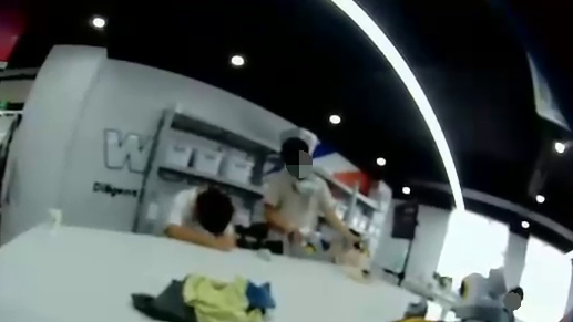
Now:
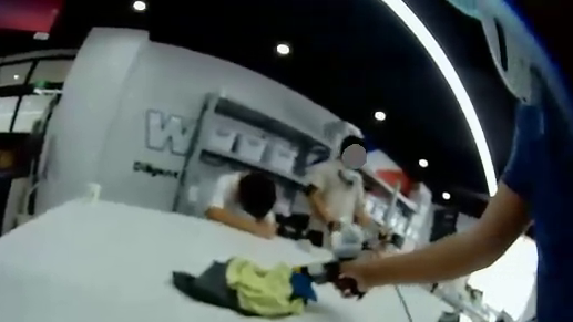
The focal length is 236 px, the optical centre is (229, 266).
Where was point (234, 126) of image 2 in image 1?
[190, 141]
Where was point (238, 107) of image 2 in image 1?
[194, 122]
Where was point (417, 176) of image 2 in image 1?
[376, 175]
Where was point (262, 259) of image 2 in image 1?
[218, 274]
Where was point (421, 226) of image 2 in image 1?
[383, 222]
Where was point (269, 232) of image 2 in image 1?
[228, 245]
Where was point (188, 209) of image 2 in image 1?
[148, 228]
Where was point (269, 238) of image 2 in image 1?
[228, 251]
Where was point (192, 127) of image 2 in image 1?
[149, 144]
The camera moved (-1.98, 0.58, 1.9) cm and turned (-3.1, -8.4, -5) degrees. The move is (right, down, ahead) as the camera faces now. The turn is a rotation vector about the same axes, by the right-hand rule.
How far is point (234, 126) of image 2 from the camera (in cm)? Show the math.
Same point in image 1: (190, 141)
Lens distortion: too large to triangulate
Depth by eye ≈ 258.8 cm
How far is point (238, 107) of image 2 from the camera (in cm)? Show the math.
Same point in image 1: (194, 122)
Lens distortion: too large to triangulate
Depth by eye ≈ 208.6 cm
